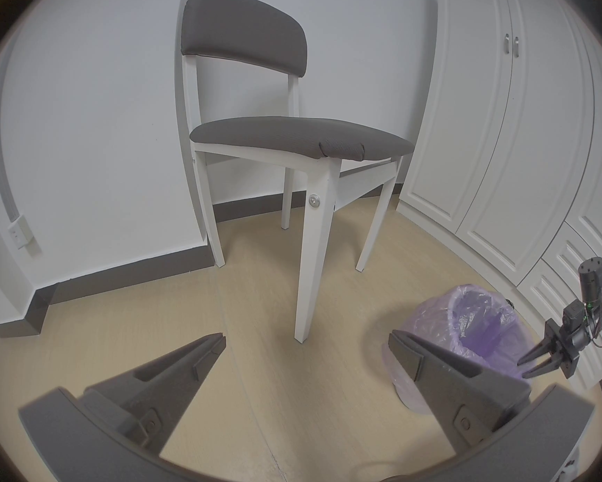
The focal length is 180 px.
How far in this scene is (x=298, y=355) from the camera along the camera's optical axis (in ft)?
1.258

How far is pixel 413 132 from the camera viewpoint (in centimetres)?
101.5

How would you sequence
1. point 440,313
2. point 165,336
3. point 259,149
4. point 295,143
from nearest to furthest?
point 295,143, point 259,149, point 440,313, point 165,336

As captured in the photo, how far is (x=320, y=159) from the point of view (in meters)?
0.163

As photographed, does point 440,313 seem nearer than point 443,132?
Yes

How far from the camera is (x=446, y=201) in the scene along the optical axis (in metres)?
0.743

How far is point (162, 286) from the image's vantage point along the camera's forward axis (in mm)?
490

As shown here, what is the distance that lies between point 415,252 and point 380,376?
0.584 m

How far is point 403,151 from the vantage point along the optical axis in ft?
0.923

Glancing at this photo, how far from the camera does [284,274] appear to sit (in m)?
0.586

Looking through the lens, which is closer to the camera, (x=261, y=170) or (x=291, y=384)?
(x=291, y=384)

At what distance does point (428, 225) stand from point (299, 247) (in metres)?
0.754

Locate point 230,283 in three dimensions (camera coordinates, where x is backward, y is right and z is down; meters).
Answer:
(-0.535, -0.221, 0.134)

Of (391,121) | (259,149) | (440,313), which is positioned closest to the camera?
(259,149)

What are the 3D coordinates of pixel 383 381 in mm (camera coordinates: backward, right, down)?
(-332, 196, 331)

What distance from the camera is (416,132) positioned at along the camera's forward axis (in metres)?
1.027

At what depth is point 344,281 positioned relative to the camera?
0.580m

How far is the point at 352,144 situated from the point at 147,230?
1.826 ft

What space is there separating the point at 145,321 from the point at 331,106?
108.9 centimetres

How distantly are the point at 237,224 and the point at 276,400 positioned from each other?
2.257 feet

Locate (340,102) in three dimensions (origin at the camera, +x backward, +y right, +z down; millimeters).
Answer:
(-720, 187, -662)

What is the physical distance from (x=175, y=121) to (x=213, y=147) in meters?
0.177

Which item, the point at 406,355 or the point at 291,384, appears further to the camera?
the point at 291,384
